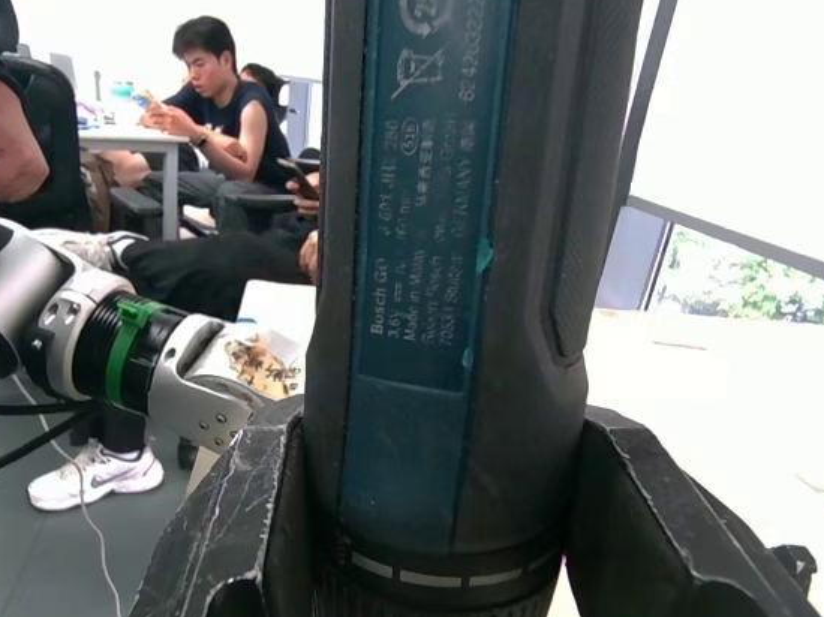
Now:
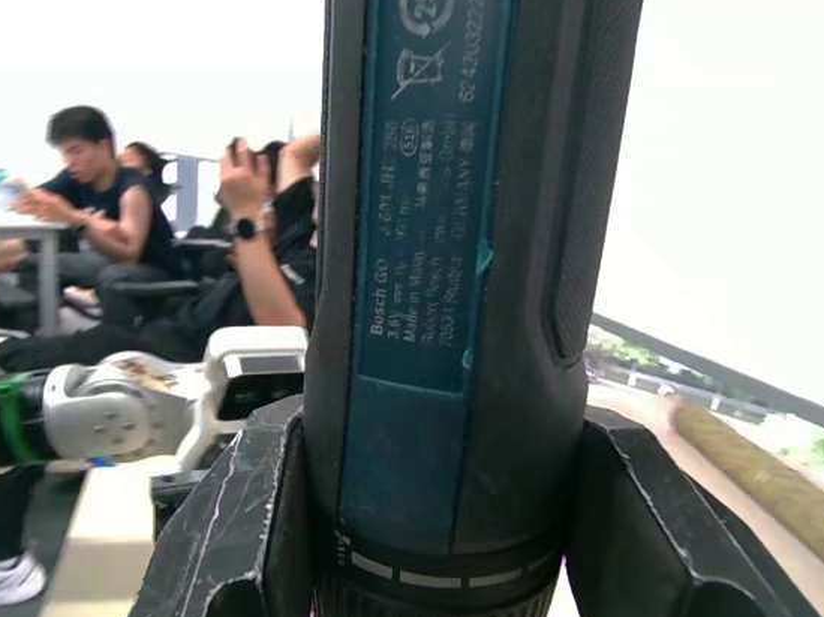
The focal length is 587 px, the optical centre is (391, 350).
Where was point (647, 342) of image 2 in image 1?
out of view
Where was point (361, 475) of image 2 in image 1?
on the gripper
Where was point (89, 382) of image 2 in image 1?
moved
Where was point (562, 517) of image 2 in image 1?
on the gripper
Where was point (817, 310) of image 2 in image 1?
out of view
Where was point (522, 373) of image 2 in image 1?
on the gripper
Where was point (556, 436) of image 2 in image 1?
on the gripper
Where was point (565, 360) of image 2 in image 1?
on the gripper
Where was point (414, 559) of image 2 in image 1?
on the gripper
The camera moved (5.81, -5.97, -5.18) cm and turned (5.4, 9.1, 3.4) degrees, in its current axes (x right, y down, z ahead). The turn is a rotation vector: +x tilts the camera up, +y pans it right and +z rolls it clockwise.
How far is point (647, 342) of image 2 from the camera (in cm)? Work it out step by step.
Match in image 1: out of view, so can't triangulate
Estimated depth ≈ 94.3 cm
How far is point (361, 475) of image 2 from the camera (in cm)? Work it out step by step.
Match in image 1: it moves with the camera, so can't triangulate
Estimated depth ≈ 7.2 cm
